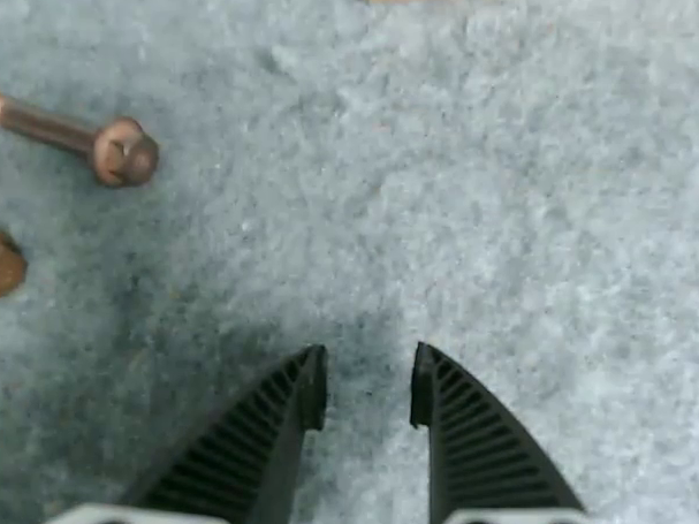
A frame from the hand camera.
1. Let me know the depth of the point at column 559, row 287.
around 139 mm
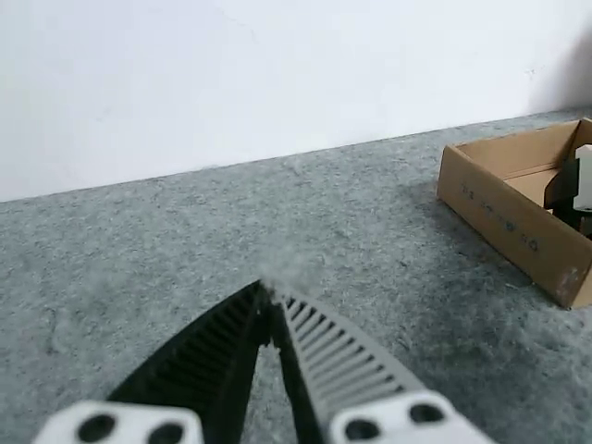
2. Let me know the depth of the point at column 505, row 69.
around 495 mm
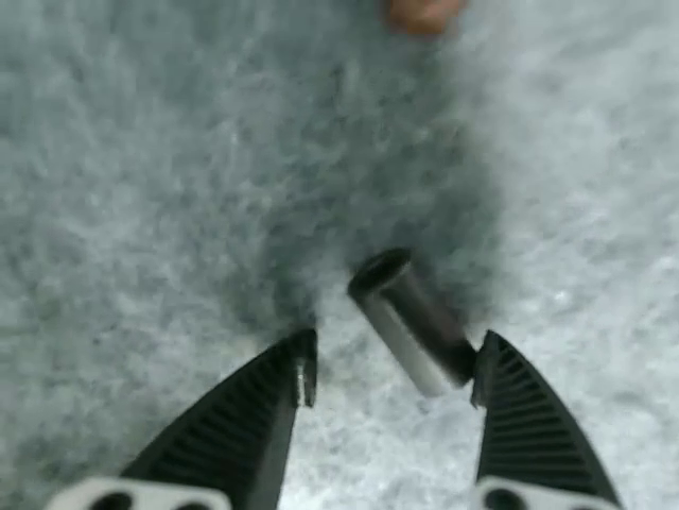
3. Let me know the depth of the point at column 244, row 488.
around 81 mm
